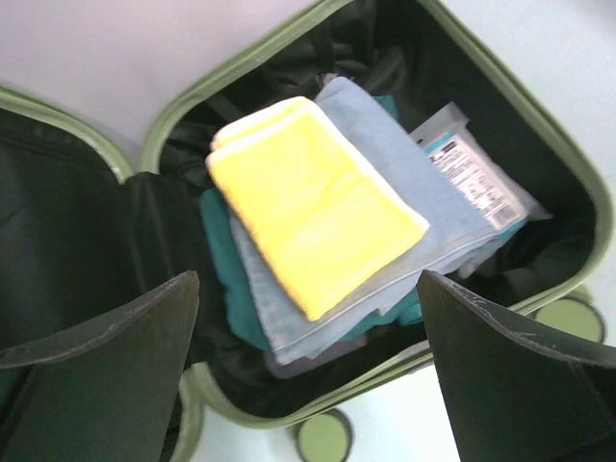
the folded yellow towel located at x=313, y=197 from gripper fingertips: 22.4 cm
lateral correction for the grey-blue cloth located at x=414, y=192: right
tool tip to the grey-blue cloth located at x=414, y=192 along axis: 17.3 cm
